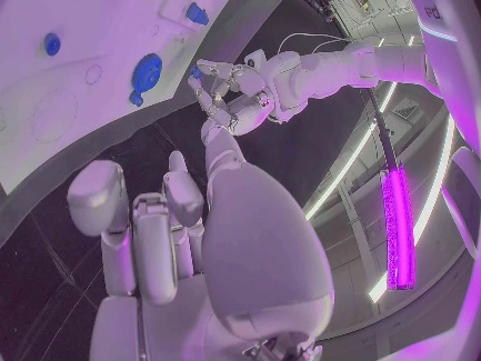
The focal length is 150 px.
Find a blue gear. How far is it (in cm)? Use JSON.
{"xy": [147, 69], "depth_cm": 20.2}
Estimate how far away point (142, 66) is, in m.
0.193
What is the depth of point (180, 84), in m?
0.392
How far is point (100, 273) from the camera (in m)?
0.532
